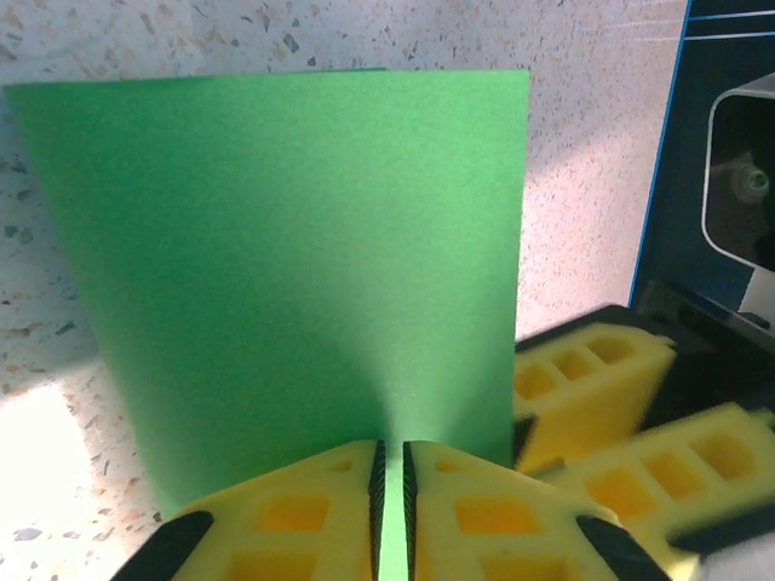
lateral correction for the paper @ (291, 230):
Left
